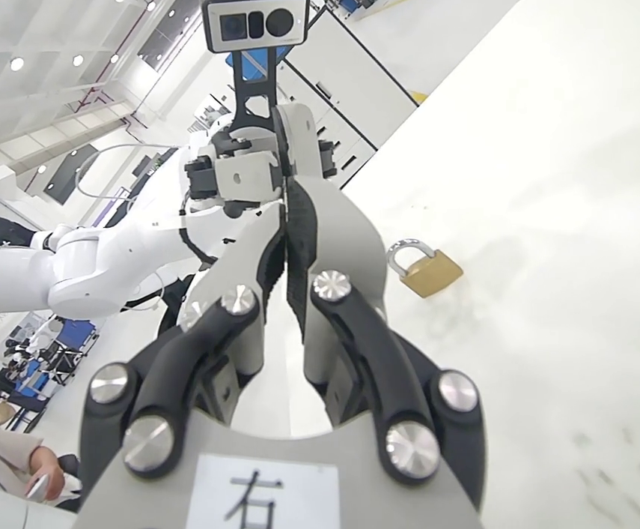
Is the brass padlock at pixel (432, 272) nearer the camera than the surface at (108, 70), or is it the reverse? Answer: The brass padlock at pixel (432, 272).
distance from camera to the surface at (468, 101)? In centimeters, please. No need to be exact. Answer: 47 cm.
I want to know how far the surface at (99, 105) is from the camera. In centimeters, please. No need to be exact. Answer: 533 cm.
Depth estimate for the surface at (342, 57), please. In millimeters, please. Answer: 1898 mm.
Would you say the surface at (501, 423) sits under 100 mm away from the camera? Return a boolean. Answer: False
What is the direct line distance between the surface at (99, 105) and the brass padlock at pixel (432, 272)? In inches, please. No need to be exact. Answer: 272 in.
